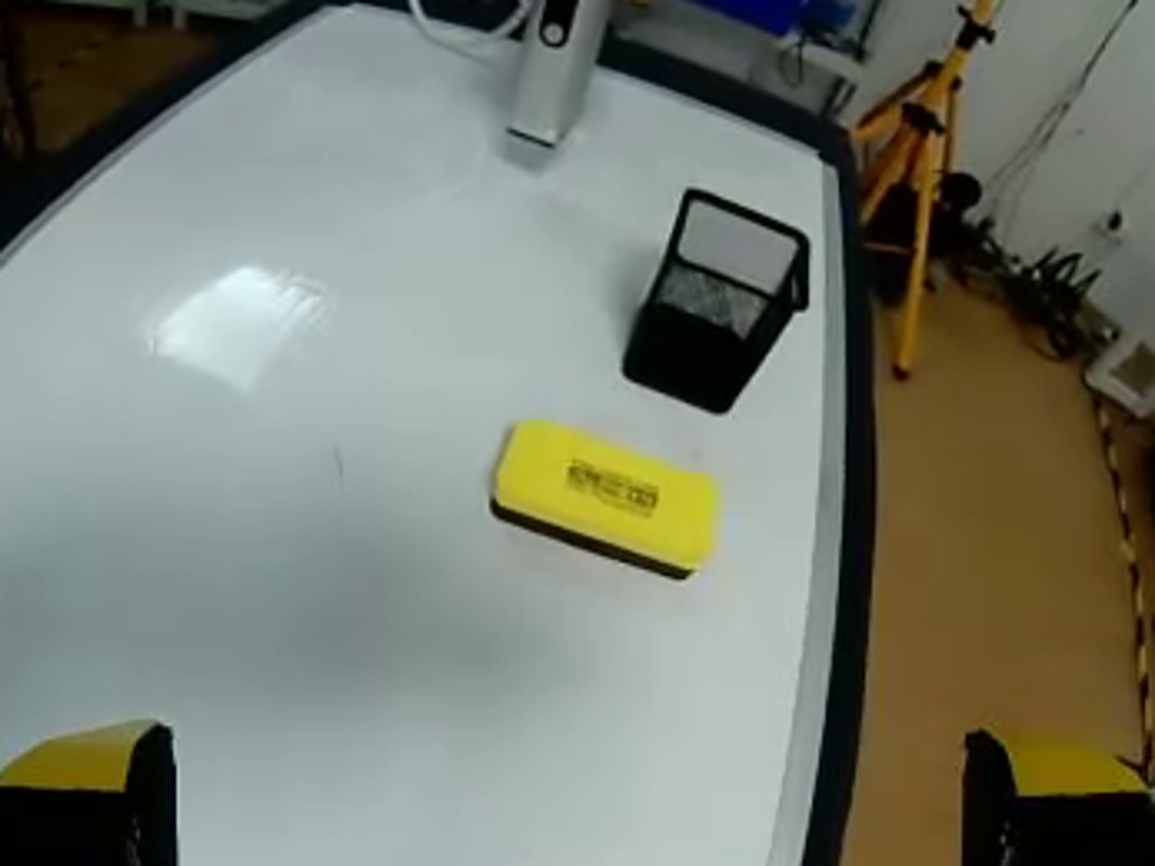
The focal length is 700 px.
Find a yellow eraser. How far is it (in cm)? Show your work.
Location: (577, 487)
Opposite edges: (500, 460), (713, 535)
Size in the image = √((713 − 500)² + (535 − 460)²) = 226 px
Real size ≈ 11.0 cm
Depth = focal length × real size / size in the image = 700 × 11.0 / 226 = 34.1 cm
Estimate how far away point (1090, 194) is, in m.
2.010
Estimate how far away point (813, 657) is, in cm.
33.8
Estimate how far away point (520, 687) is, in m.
0.298
